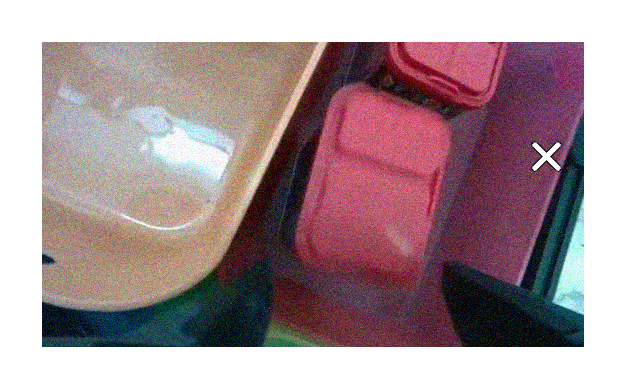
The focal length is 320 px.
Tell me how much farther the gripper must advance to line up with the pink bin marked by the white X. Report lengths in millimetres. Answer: 69 millimetres.
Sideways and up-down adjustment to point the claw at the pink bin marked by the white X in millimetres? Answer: Right by 102 millimetres and up by 28 millimetres.
